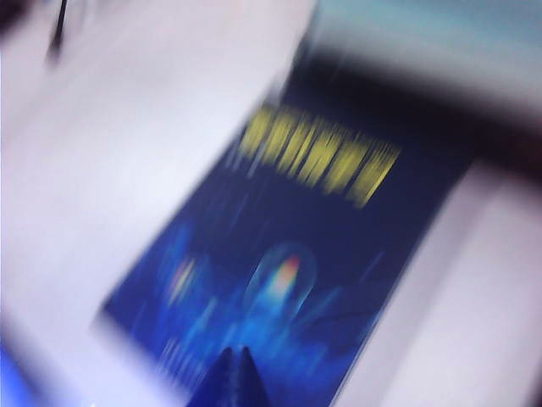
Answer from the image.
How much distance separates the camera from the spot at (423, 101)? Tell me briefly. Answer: The estimated depth of the spot at (423, 101) from the camera is 320 millimetres.
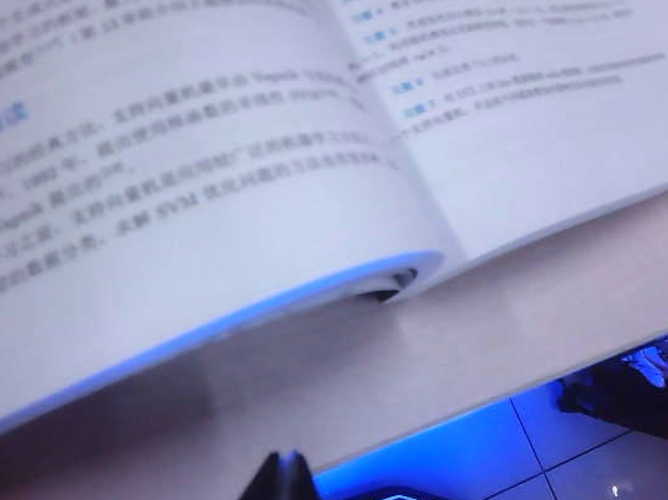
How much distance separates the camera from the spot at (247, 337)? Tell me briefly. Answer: The estimated depth of the spot at (247, 337) from the camera is 145 millimetres.
